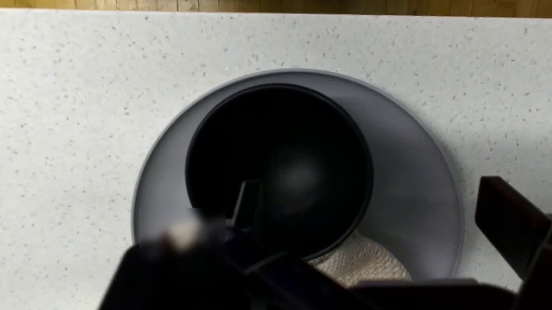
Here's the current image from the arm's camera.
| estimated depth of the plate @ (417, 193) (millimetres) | 315 |
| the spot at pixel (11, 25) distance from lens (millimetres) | 312 |
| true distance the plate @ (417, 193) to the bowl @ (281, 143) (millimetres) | 116 |
